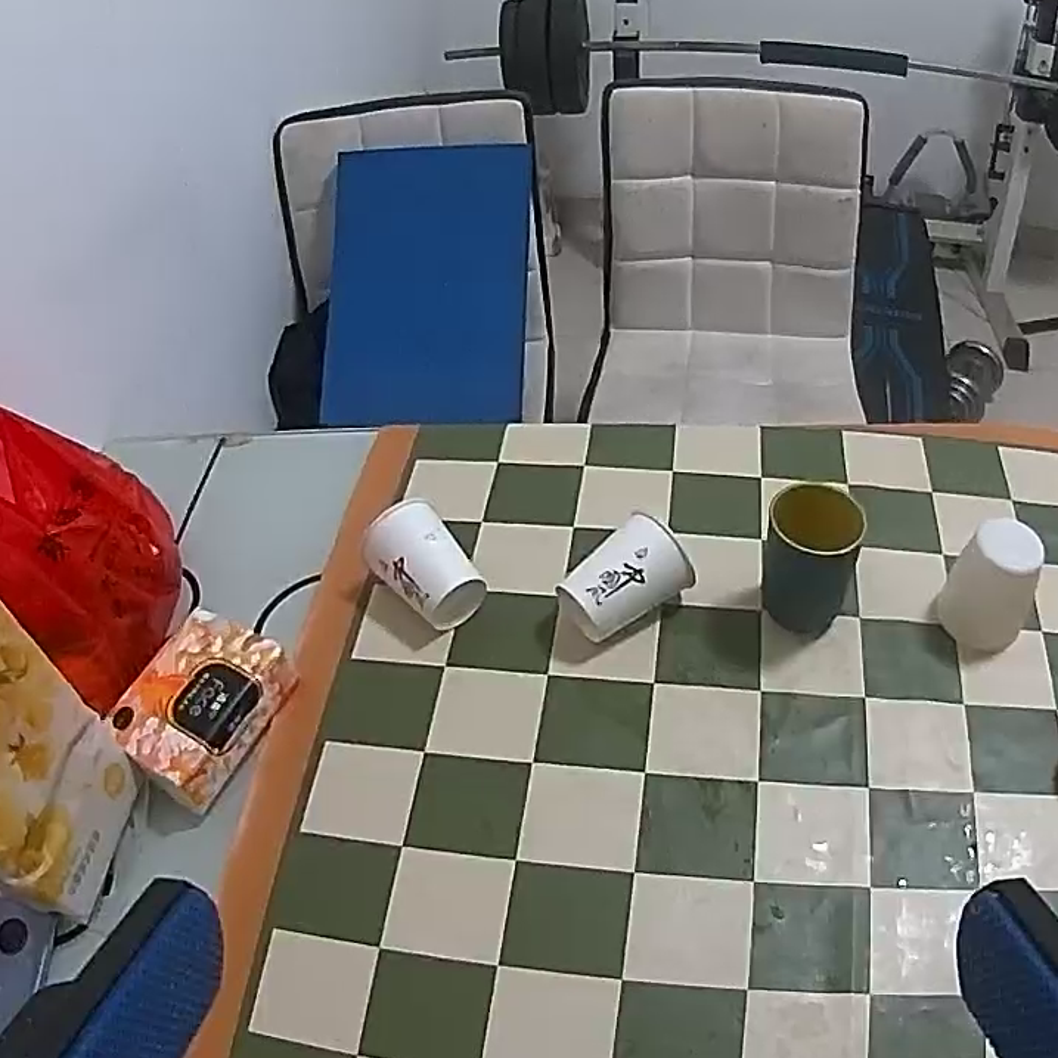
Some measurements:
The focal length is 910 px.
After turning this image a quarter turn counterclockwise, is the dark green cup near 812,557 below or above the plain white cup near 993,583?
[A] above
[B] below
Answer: [B] below
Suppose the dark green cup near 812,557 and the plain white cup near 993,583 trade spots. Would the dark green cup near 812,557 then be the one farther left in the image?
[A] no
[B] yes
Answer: [A] no
